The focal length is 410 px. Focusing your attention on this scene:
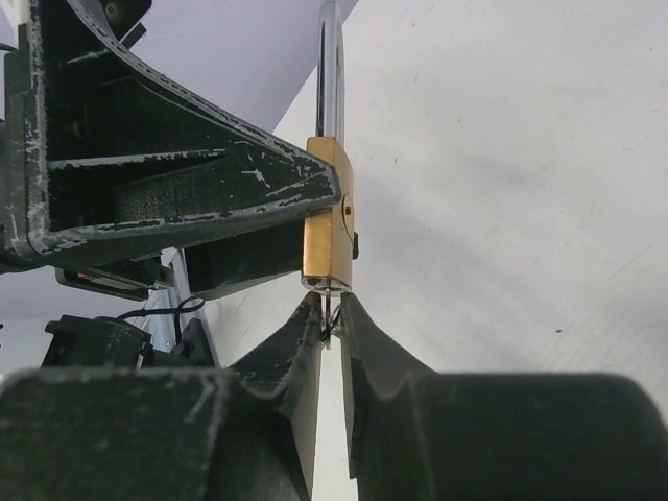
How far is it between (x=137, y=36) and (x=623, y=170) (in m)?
0.26

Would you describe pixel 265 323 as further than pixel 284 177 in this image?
Yes

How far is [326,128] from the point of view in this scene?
0.435 ft

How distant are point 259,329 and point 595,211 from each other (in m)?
0.30

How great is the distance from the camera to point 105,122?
5.07 inches

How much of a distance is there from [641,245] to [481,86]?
7.03 inches

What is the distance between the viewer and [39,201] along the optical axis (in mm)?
105

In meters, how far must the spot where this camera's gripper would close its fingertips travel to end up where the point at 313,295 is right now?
0.01

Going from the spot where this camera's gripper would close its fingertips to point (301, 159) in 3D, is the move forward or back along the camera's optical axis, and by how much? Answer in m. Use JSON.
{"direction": "back", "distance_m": 0.028}

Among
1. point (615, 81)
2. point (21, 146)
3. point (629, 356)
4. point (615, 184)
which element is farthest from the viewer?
point (615, 81)

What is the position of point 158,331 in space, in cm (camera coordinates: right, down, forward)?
(-25.2, 11.1, 57.4)

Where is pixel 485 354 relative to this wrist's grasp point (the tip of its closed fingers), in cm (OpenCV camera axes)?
(8.5, 3.8, 7.5)

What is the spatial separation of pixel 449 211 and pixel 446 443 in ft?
0.88

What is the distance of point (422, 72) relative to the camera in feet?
1.24

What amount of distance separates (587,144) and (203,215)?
0.728 ft

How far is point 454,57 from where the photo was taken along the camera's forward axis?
1.150 feet

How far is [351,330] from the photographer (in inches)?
4.14

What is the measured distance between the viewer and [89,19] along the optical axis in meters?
0.12

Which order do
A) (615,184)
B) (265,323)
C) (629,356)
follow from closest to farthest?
(629,356)
(615,184)
(265,323)

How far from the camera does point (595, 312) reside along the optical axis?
0.634 feet

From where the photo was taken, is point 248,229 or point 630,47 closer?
point 248,229

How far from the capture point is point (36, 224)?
104mm

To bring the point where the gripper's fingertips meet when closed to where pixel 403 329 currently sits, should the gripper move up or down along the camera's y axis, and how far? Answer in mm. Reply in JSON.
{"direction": "down", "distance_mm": 33}

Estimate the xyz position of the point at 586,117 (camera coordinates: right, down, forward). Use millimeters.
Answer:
(148, -80, 238)

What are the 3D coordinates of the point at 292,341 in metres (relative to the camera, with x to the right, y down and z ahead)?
(-0.010, 0.021, 0.096)

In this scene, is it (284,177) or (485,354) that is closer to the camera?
(284,177)

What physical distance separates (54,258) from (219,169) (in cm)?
5.1
